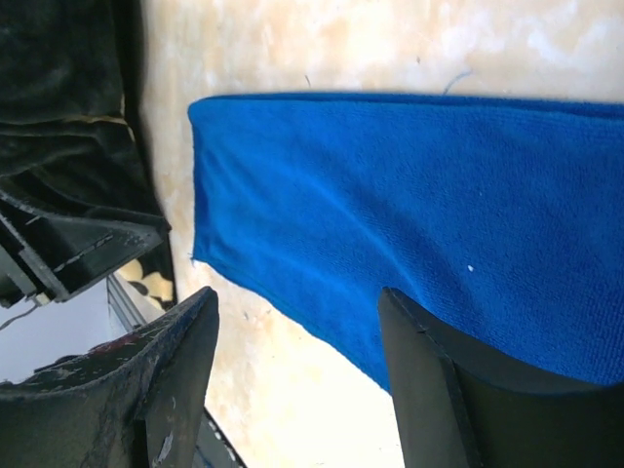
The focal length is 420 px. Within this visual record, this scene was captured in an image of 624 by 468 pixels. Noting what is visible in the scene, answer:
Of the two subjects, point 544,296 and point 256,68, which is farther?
point 256,68

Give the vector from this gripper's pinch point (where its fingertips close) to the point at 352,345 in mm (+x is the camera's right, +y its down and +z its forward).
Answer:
(28, 45, 100)

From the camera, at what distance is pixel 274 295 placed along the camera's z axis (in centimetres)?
31.3

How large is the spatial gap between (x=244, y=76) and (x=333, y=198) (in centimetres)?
13.8

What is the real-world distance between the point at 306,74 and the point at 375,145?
7.7 centimetres

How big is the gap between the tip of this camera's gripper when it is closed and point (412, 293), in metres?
0.078

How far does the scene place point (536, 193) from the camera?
15.0 centimetres

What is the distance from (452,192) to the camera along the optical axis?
17.9 cm

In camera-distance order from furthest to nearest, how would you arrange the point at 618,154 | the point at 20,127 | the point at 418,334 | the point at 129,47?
1. the point at 129,47
2. the point at 20,127
3. the point at 618,154
4. the point at 418,334

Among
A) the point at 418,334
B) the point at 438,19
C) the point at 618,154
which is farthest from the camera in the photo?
the point at 438,19

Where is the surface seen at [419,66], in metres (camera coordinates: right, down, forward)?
(0.049, -0.076, 0.191)

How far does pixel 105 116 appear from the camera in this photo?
49.5 centimetres

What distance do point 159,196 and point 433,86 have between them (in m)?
0.404

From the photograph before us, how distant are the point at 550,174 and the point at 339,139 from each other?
0.114m

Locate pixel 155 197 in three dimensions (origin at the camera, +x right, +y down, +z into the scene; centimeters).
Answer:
(-19.5, -4.5, 52.4)

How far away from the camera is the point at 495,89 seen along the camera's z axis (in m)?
0.164

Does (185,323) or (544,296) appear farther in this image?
(544,296)

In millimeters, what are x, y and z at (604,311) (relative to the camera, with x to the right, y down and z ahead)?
(97, 26, 138)

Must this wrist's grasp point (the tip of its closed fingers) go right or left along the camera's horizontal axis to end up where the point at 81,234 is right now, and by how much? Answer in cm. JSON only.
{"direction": "left", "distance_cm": 16.9}

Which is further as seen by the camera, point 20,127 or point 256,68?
point 20,127

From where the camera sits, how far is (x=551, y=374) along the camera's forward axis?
0.245 feet

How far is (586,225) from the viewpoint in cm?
13.9

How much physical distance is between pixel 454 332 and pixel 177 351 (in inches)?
2.60

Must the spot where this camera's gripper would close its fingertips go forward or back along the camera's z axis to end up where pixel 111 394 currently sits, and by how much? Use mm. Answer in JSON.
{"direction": "back", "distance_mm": 82}

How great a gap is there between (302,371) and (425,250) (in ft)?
0.518

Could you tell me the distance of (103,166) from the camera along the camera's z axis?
1.645 feet

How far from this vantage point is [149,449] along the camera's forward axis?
8.3 centimetres
